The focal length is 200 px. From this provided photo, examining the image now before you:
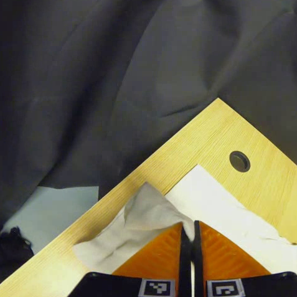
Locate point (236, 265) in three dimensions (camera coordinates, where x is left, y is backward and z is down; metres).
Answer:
(-0.038, -0.074, 0.066)

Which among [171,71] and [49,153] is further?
[49,153]

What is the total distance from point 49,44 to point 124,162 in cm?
44.9

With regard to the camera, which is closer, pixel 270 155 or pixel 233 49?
pixel 233 49

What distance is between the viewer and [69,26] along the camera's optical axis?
26.5cm

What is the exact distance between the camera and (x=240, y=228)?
304 mm

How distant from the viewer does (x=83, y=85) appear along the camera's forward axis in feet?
1.410

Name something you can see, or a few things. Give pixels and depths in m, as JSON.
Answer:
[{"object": "white trousers", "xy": [229, 216], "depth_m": 0.314}, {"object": "wooden table", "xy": [291, 185], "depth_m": 0.404}]

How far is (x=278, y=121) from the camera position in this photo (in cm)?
40.6

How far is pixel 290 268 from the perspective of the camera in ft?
0.842

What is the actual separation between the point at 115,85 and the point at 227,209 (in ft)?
1.268

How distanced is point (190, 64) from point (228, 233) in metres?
0.375

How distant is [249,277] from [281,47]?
1.387 feet

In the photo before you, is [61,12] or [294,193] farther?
[294,193]

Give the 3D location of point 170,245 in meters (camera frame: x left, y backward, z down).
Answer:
(-0.010, -0.104, 0.064)

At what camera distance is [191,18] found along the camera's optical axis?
28.9cm

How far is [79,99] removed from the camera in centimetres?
47.1

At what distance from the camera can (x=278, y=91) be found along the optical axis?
13.95 inches
